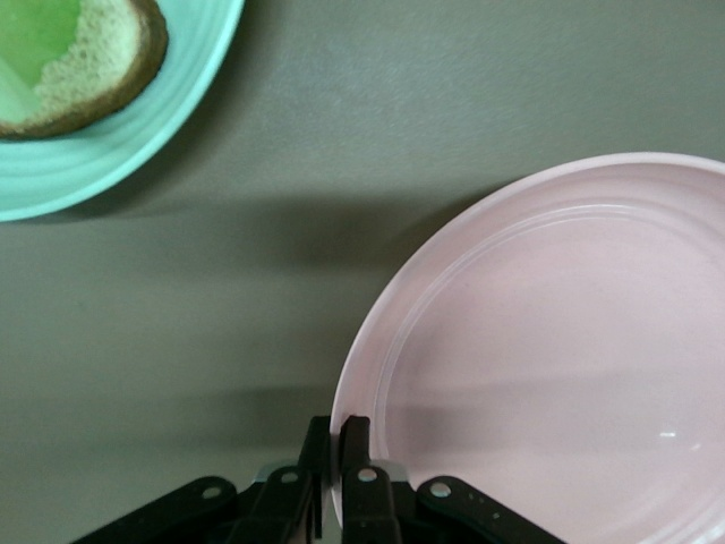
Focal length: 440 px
What's farther from the viewpoint: point (153, 496) or point (510, 187)? Answer in a sentence. -> Comparing point (510, 187) and point (153, 496), the more distant object is point (153, 496).
Need to know if point (476, 367) is further from the camera than point (376, 483). True or false? -> True.
Estimate the distance from the camera to point (477, 171). Answer in a sentence. -> The image puts point (477, 171) at a depth of 16.1 centimetres.
From the camera, how far is point (190, 321)? Answer in a sentence. -> The z-distance from the camera to point (190, 321) is 17.6 centimetres.
how far between point (190, 321) and point (153, 496)
Answer in a sentence. -> The distance from point (190, 321) to point (153, 496) is 8.8 centimetres.
What's the camera's distance to point (377, 316)? Answer in a sentence. -> The scene depth at point (377, 316) is 16.1 centimetres.
